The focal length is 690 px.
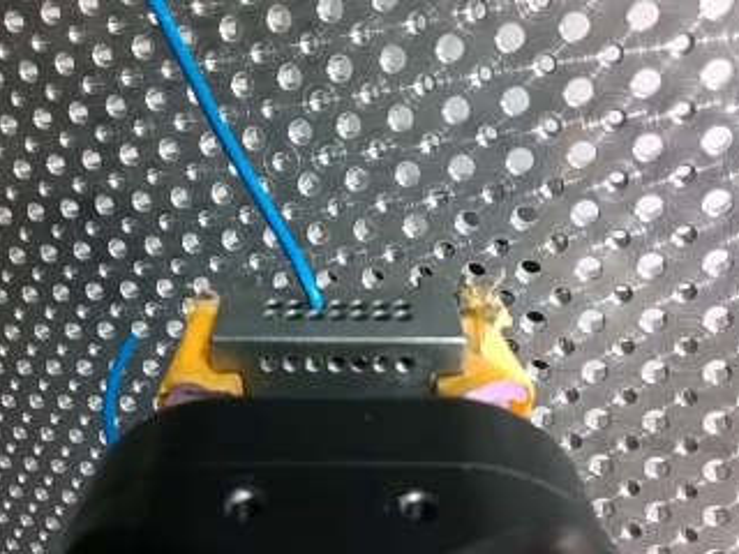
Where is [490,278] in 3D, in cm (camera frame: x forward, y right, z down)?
(26.0, 4.5, 0.0)

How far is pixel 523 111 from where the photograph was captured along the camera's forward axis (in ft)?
0.78

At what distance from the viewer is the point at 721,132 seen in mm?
222

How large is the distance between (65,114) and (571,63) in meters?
0.21

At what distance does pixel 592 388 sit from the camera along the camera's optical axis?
0.863ft

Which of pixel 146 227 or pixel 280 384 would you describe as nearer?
pixel 280 384

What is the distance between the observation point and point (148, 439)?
84 millimetres

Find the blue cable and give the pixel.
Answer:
[234, 155]

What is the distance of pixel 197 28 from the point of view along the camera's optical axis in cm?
26.4

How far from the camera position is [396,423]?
8.6cm

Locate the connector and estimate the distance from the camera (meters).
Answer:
(338, 358), 0.119 meters

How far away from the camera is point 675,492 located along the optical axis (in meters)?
0.27

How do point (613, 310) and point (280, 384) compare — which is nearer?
point (280, 384)

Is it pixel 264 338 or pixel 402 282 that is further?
pixel 402 282

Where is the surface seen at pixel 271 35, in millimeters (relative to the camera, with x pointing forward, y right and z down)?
(256, -36, -88)

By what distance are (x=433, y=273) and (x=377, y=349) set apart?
15.4 centimetres

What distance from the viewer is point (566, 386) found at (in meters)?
0.27

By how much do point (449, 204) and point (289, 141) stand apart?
0.216 ft
